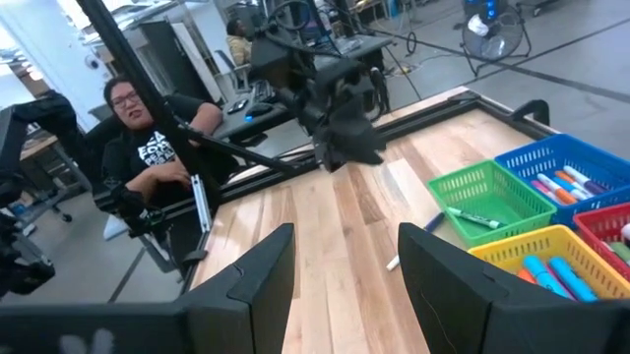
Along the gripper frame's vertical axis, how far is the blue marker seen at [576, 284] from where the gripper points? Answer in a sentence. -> The TCP, moving up or down in the gripper's frame to center on the blue marker seen at [576, 284], needs to go 164 millimeters down.
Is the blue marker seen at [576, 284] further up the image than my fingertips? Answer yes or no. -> No.
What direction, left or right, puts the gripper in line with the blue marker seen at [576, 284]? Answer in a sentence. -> From the hand's current position, the blue marker seen at [576, 284] is to the right.
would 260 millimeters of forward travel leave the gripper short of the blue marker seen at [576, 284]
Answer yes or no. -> No
